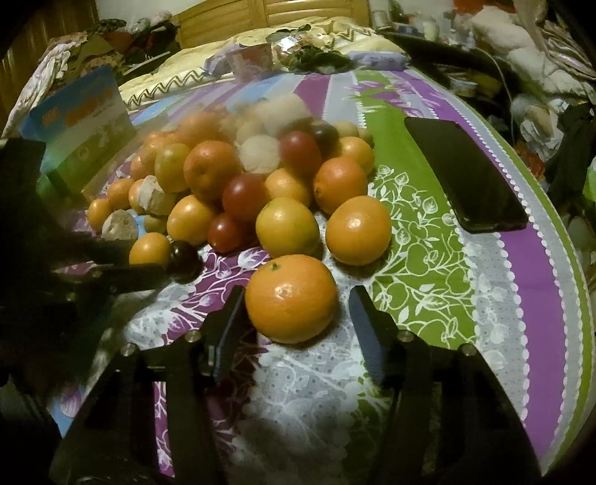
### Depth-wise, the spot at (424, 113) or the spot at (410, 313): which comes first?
The spot at (410, 313).

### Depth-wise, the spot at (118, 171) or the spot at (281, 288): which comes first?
The spot at (281, 288).

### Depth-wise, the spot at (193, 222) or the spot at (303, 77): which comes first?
The spot at (193, 222).

